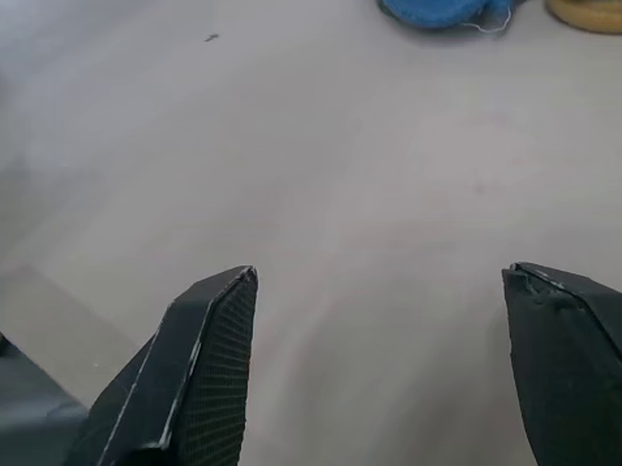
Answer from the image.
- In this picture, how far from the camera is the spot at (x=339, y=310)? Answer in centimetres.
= 15.4
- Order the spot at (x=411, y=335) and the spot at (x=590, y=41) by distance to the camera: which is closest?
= spot at (x=411, y=335)
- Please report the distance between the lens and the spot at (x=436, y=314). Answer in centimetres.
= 14.3
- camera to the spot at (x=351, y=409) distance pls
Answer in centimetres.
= 13.4
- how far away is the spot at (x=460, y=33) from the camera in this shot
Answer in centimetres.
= 23.3
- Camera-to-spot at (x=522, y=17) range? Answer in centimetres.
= 22.9
